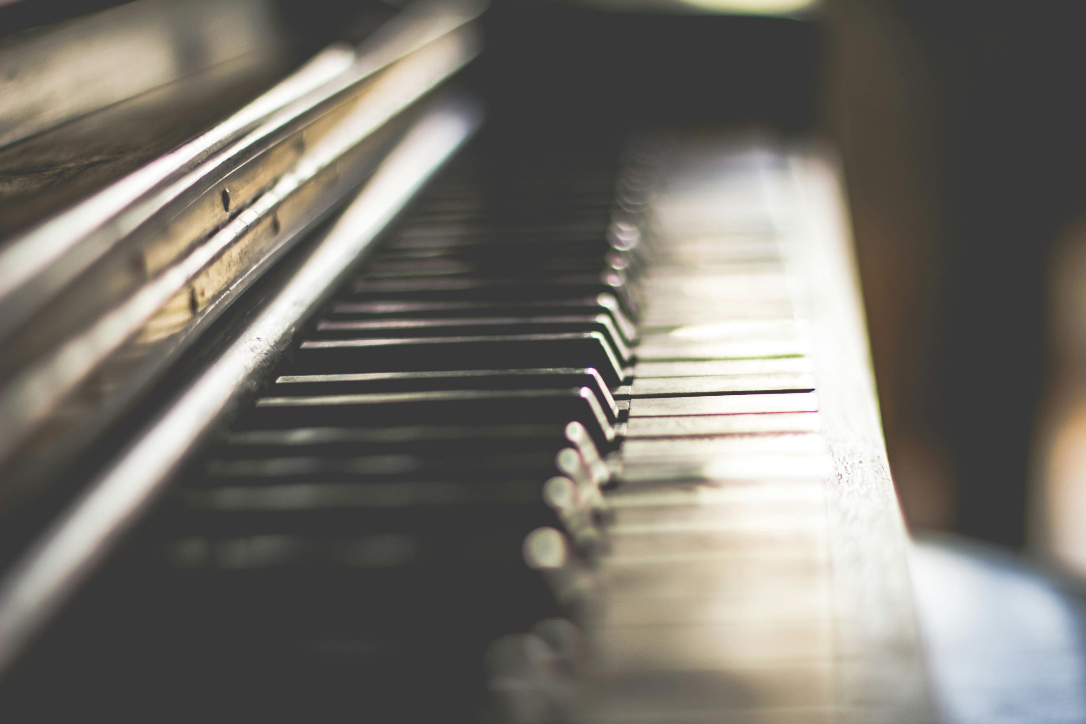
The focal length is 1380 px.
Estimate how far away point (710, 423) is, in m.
0.350
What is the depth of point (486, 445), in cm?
33.3
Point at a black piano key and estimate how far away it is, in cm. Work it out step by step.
Pixel: (435, 410)
Edges: (236, 423), (600, 410)
Size in pixels = √((600 − 236)² + (423 − 410)²) = 364 px
Actual size ≈ 9.3 cm
Depth = focal length × actual size / size in pixels = 1380 × 9.3 / 364 = 35.3 cm
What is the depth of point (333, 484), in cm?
32.1
